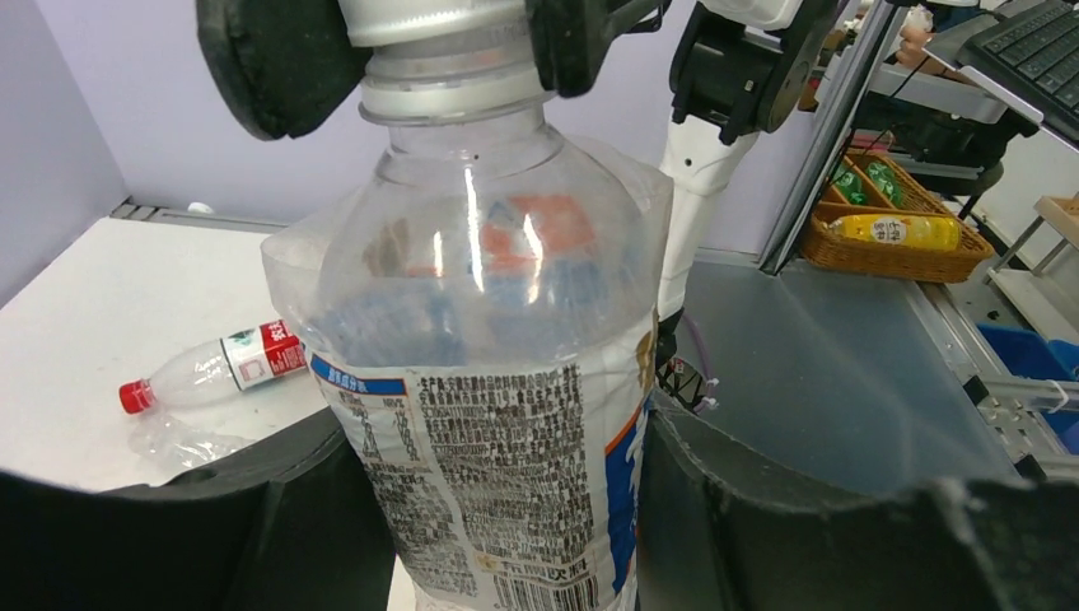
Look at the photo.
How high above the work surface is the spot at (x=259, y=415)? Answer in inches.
0.0
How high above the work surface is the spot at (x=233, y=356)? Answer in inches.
2.3
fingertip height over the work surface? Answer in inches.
16.1
